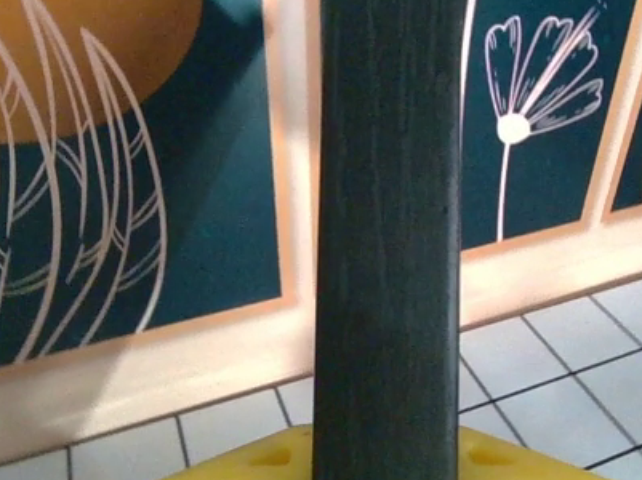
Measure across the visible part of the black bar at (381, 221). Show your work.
Physical size ≈ 1.5 cm
Edges: (320, 221), (458, 223)
Size in the image = √((458 - 320)² + (223 - 221)²) = 138 px
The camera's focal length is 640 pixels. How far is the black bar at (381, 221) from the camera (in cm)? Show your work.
Depth = focal length · physical size / size in the image = 640 · 1.5 / 138 = 7.0 cm
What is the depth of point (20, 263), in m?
0.477
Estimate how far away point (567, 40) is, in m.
0.570
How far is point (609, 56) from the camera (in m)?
0.600
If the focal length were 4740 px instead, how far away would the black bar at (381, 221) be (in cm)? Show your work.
Depth = focal length · physical size / size in the image = 4740 · 1.5 / 138 = 51.5 cm
